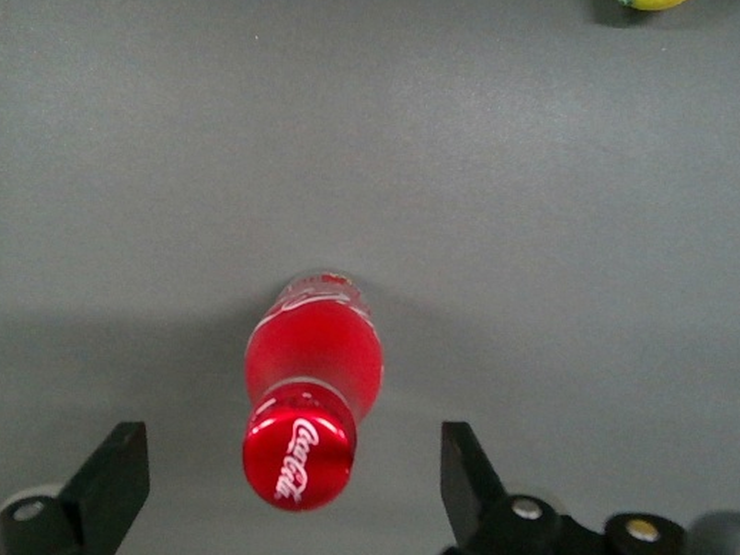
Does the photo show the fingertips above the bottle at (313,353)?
no
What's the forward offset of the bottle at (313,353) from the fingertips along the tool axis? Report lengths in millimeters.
16
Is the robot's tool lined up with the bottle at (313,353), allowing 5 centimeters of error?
yes
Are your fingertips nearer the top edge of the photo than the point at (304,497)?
yes
